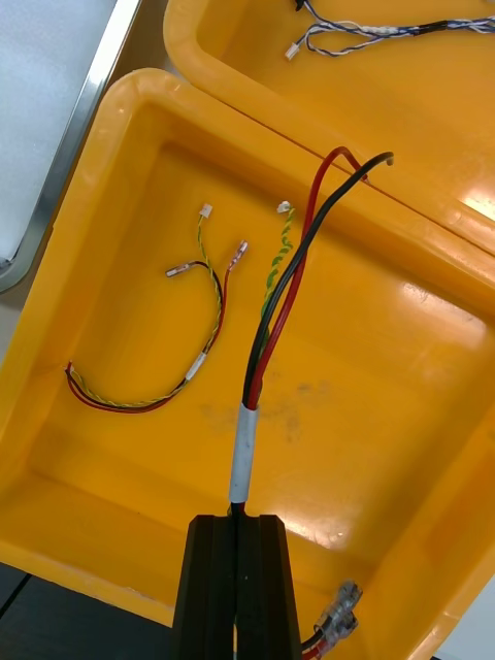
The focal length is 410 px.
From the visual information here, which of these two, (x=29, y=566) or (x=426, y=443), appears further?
(x=426, y=443)

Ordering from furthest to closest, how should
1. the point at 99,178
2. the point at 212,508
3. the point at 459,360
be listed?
the point at 212,508, the point at 459,360, the point at 99,178

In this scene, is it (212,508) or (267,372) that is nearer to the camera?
(267,372)

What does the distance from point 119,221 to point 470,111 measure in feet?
0.776

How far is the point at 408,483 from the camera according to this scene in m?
0.327

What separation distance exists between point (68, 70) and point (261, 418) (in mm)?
263

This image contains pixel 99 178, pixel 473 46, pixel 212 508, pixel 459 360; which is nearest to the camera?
pixel 99 178

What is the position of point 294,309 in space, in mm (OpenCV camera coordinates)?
(39, -14, 289)

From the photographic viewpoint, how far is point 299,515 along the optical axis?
0.331m

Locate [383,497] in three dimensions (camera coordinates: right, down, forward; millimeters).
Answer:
(118, 137, 330)

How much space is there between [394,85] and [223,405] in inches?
9.60

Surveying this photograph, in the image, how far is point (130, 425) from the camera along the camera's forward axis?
30.8cm

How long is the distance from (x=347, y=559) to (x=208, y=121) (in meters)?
0.348

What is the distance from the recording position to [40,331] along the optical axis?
224 millimetres

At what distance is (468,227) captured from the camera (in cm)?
21.5

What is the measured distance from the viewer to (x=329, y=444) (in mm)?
316

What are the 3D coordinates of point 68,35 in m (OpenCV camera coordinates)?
(-0.102, -0.176, 0.240)

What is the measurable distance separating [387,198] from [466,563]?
250 millimetres

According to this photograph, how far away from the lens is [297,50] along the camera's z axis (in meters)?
0.246

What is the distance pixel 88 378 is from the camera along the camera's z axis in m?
0.298

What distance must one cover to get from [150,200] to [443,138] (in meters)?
0.196

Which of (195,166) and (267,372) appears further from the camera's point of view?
(267,372)

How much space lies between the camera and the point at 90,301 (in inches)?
11.06
